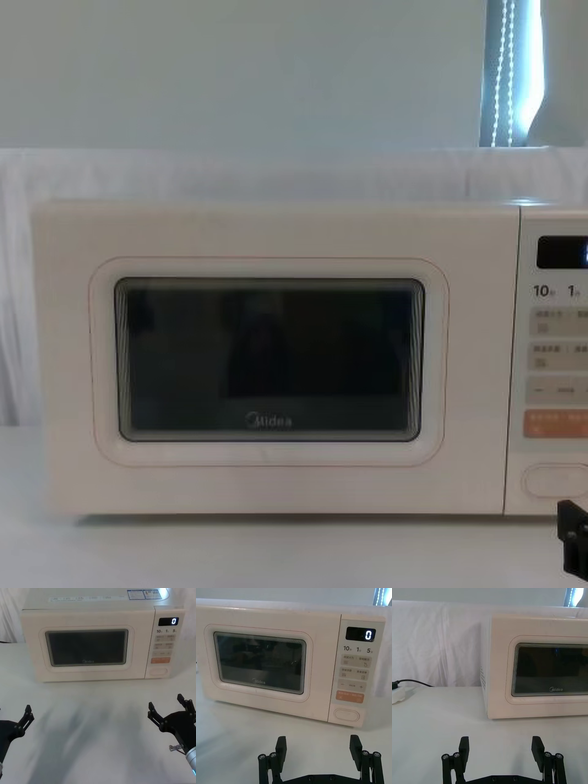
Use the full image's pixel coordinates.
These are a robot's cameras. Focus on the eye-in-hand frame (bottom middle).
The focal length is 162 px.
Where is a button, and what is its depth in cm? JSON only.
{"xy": [346, 714], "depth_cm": 36.3}
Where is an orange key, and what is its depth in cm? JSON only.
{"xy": [349, 697], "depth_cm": 34.6}
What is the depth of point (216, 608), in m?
0.334
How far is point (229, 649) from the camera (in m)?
0.372
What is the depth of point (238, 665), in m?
0.385
